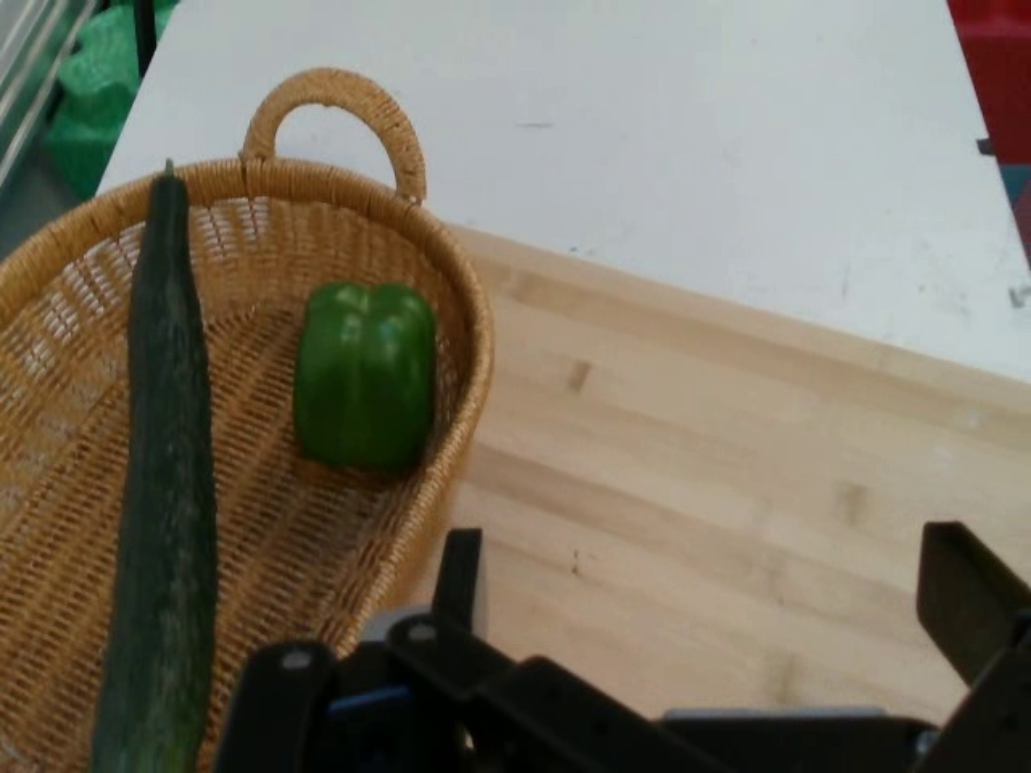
Side to side, the width of the glossy green bell pepper is about 6 cm.
The cucumber is at a depth of 35 cm.
The photo places the glossy green bell pepper at a depth of 44 cm.
